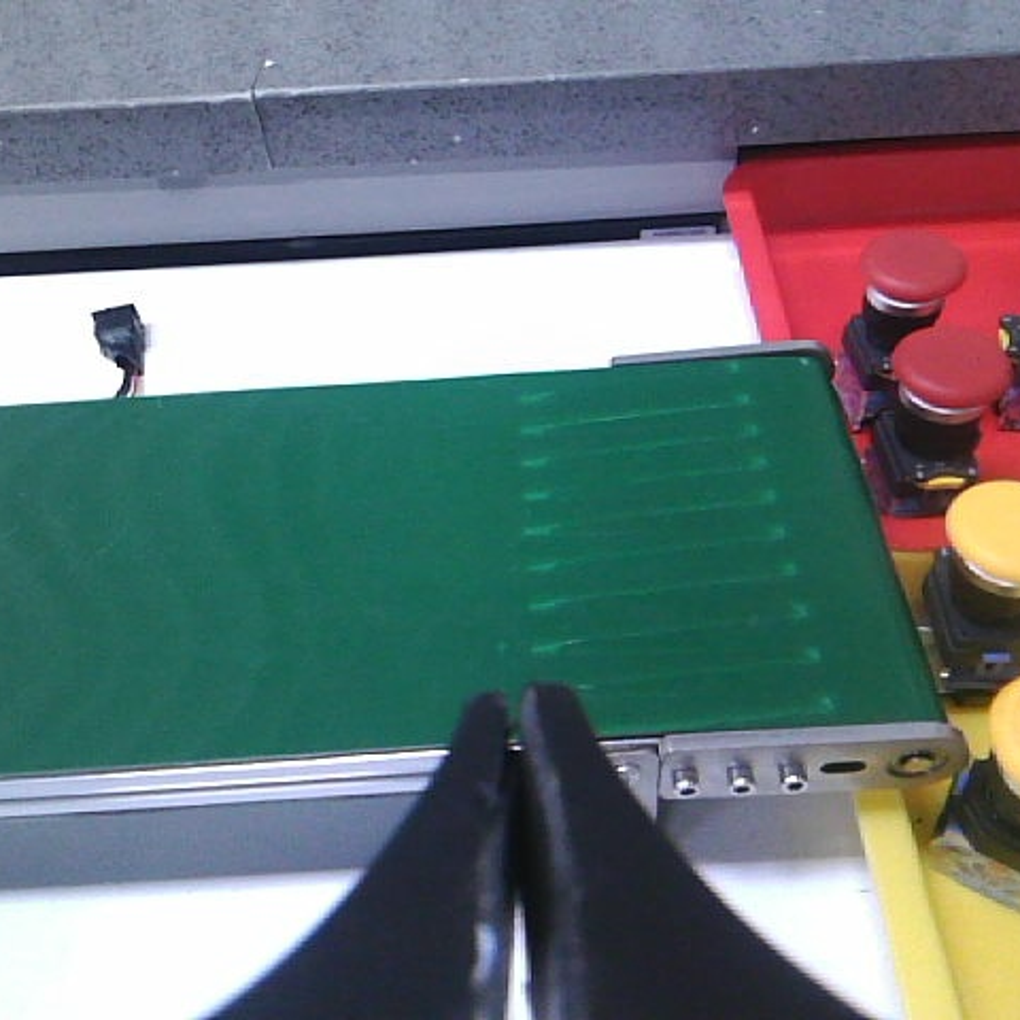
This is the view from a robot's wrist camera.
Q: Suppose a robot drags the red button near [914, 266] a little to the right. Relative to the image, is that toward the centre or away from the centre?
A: away from the centre
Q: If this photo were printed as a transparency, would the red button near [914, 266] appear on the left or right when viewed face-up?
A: right
